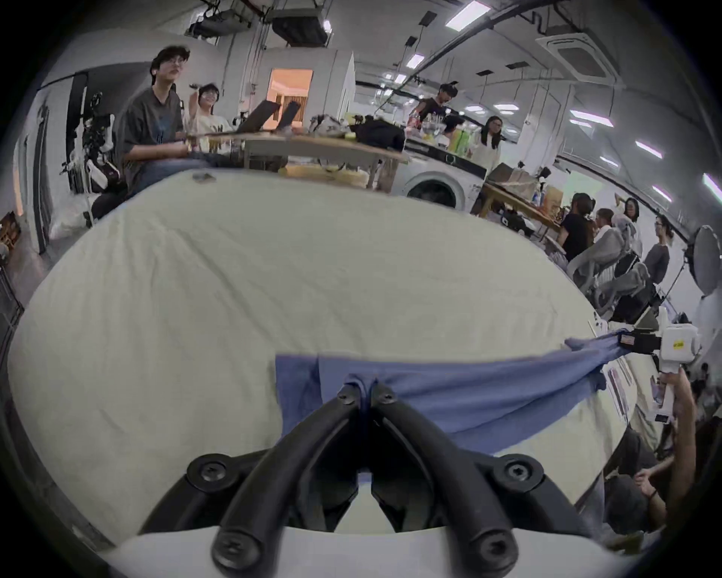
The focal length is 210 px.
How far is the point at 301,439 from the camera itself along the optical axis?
6.3 cm

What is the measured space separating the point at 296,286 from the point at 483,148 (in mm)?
2882

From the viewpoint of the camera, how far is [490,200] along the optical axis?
1.249 metres

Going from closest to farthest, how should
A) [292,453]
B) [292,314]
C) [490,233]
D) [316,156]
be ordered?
[292,453]
[292,314]
[490,233]
[316,156]

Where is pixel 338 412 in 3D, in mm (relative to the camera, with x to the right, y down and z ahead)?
(-10, 52, 80)

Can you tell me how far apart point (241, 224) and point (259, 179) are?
405 millimetres

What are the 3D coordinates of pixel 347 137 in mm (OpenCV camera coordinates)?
(-77, -825, 974)

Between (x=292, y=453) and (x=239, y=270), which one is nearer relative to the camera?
(x=292, y=453)

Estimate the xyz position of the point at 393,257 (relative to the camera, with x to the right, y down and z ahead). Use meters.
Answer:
(0.066, -0.066, 0.430)

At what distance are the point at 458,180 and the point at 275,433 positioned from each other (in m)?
1.439

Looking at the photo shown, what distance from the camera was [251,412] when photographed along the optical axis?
166mm

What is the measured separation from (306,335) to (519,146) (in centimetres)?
747.2

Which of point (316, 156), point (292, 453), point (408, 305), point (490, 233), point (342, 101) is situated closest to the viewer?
point (292, 453)

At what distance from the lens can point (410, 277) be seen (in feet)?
1.281

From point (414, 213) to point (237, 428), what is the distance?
76.5 centimetres

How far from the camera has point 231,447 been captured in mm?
135

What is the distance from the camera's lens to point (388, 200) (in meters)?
0.777

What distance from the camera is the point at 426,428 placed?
2.63 inches

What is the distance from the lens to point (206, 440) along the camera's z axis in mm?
130

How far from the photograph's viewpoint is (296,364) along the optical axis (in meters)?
0.211

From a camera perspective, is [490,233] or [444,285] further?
[490,233]

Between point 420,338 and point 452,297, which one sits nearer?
point 420,338

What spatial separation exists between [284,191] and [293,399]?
2.055 ft
